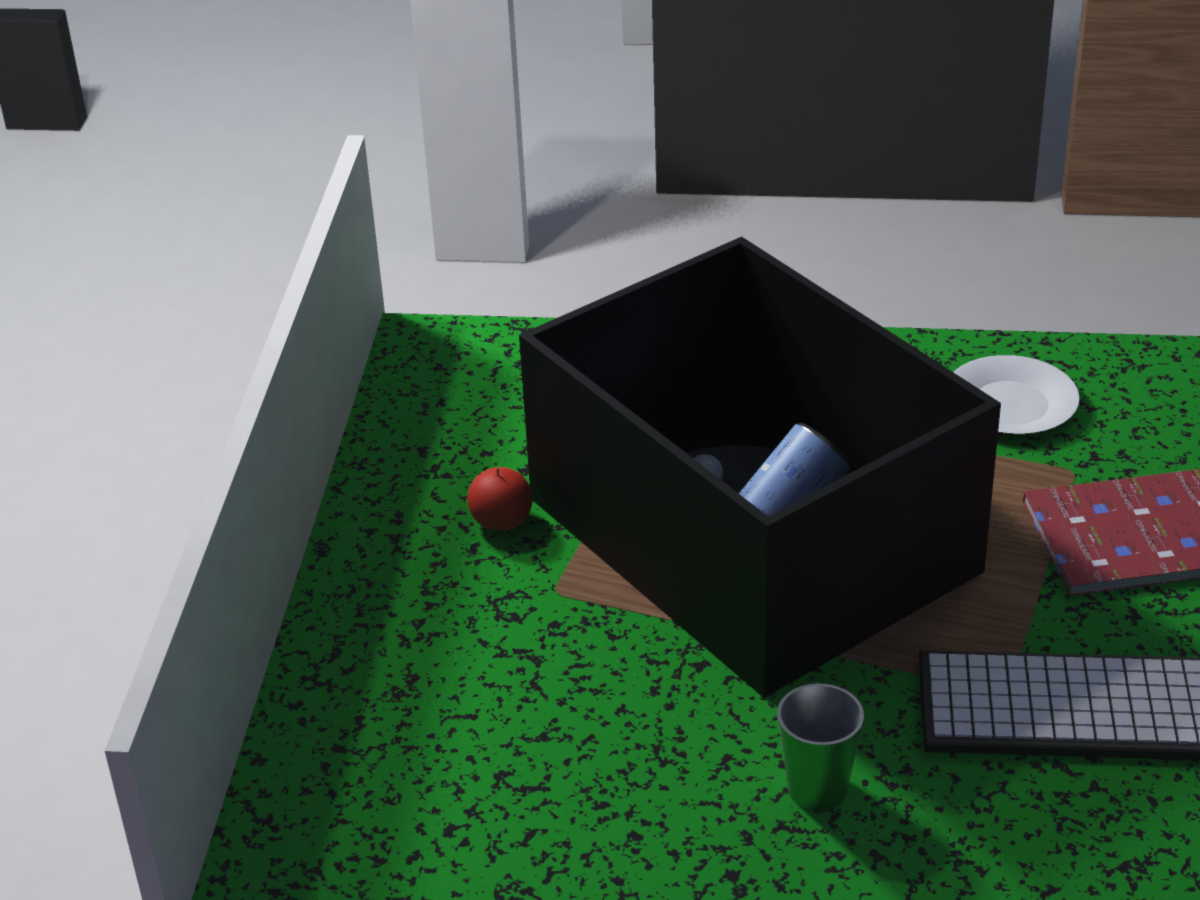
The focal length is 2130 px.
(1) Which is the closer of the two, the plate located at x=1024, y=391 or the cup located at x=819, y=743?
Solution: The cup
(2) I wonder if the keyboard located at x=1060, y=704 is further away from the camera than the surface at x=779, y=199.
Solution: No
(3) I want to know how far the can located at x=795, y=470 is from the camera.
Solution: About 2.21 metres
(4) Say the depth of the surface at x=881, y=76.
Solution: About 4.04 metres
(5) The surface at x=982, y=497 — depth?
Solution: About 2.15 metres
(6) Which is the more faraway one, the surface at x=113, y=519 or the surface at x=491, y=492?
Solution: The surface at x=113, y=519
